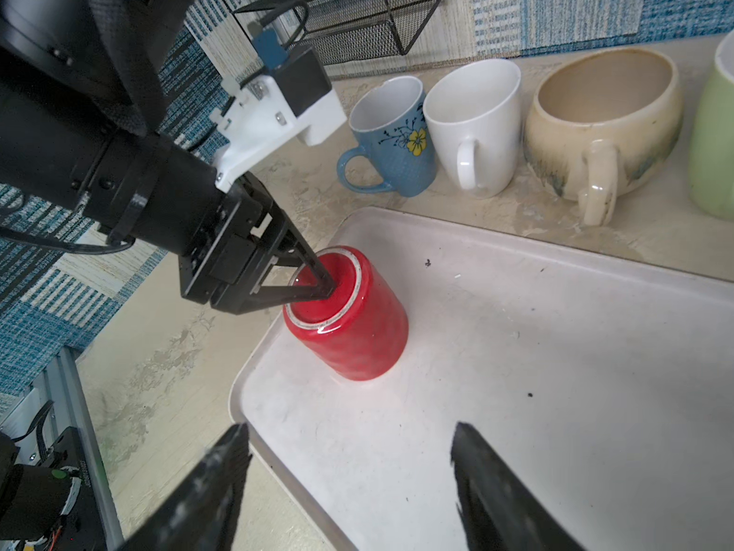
Give the vertical distance between the gripper's pointing direction and the blue mug at column 389, row 126 in the hand-mounted camera view. Reply in plain English.

Roughly 0.063 metres up.

What horizontal-and-vertical displacement aligns the gripper with the yellow flower at column 417, row 144? Reply in plain English.

Just 0.067 metres right and 0.046 metres up.

Is it a move to the right to line the TCP up with the white tray at column 627, row 375?

yes

Which direction, left or right, aligns the end effector with the blue mug at column 389, row 126? Reply in plain English.

Going by the photo, right.

Compute the distance from the fingertips to the small jar at column 354, row 328. Reply in plain English.

It measures 0.140 metres.

Along the gripper's forward direction, how far do the fingertips have left to the white tray at column 627, row 375? Reply in plain English.

0.096 metres from the fingertips.

